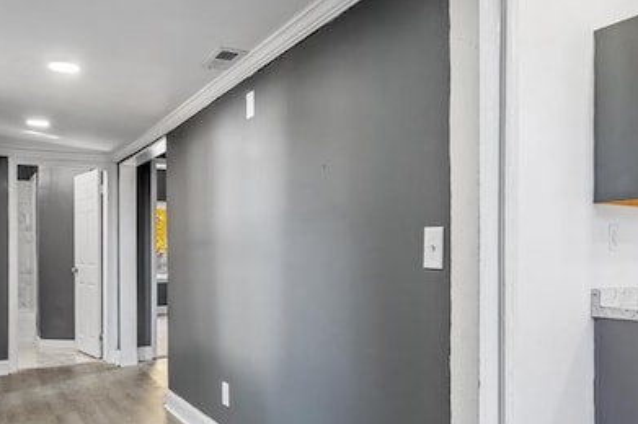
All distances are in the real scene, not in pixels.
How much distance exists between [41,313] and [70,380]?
2.50 m

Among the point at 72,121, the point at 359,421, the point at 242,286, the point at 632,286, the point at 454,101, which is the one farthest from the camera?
the point at 72,121

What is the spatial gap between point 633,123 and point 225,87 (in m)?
2.05

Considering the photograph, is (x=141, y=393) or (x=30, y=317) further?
(x=30, y=317)

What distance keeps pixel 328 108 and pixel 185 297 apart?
2092 mm

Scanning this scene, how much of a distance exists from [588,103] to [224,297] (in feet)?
6.90

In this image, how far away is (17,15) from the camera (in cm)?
256

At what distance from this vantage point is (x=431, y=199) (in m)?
1.94

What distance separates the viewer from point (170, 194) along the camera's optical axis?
440 cm

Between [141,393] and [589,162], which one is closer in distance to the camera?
[589,162]

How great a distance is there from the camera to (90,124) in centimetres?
470

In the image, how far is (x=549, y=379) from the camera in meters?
2.44

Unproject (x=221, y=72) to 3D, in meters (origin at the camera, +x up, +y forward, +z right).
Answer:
(0.74, 3.32, -0.53)

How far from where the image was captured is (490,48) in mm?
1773

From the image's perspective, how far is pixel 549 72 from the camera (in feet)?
8.31

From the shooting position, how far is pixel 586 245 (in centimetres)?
258

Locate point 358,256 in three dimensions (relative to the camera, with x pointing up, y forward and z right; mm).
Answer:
(-172, 2279, 147)

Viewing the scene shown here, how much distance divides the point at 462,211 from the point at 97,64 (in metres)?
2.23

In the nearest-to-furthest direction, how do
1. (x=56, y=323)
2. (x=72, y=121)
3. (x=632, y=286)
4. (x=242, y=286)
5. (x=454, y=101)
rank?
(x=454, y=101) < (x=632, y=286) < (x=242, y=286) < (x=72, y=121) < (x=56, y=323)

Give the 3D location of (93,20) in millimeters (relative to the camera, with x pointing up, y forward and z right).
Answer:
(801, 2611, -950)

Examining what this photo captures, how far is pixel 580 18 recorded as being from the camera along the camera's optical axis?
2.64 metres

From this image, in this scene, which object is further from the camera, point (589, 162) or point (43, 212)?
point (43, 212)

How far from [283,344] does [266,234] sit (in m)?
0.55
